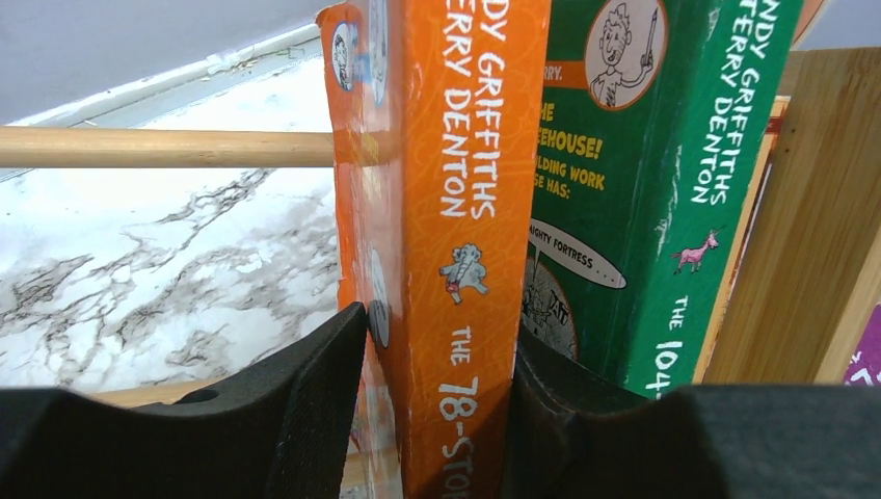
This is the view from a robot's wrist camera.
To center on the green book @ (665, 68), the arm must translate right.
